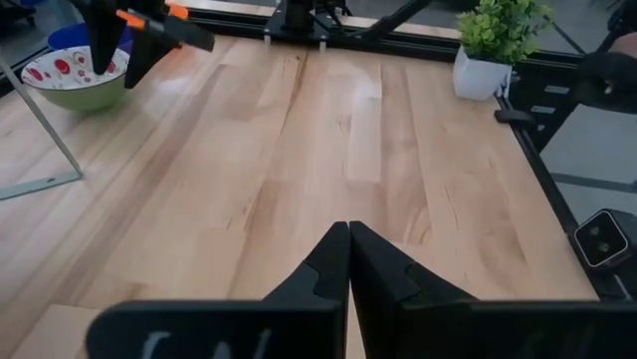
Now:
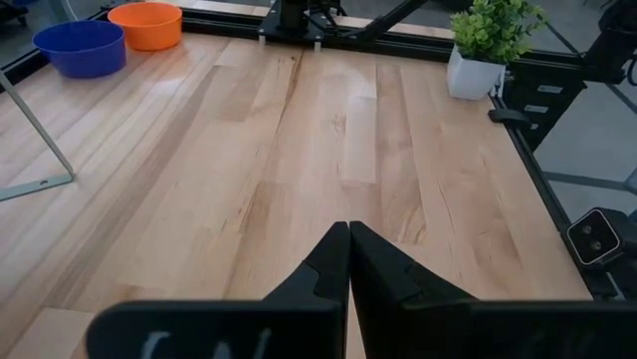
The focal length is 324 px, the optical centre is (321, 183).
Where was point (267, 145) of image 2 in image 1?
[272, 144]
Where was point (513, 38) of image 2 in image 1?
[519, 38]
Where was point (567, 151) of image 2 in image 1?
[574, 152]
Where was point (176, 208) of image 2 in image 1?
[182, 207]
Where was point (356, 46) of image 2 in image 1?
[362, 46]
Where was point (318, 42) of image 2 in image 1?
[323, 42]
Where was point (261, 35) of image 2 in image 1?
[266, 35]
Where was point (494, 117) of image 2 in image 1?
[500, 117]
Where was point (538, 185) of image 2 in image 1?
[545, 187]
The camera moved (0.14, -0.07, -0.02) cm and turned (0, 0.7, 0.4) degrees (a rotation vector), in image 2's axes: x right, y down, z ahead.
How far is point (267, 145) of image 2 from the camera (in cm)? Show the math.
Same point in image 1: (272, 144)
Lens distortion: small
Without the rotation = (272, 144) rotated by (0, -0.7, -0.4) degrees = (268, 144)
Shift in x = 268 − 267 = 1 px, too small to triangulate
Depth ≈ 41.9 cm
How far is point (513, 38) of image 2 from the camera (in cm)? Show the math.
Same point in image 1: (519, 38)
Lens distortion: small
Without the rotation = (519, 38) rotated by (0, -0.7, -0.4) degrees = (513, 38)
Shift in x = 513 − 513 = 0 px, too small to triangulate
Depth ≈ 46.2 cm
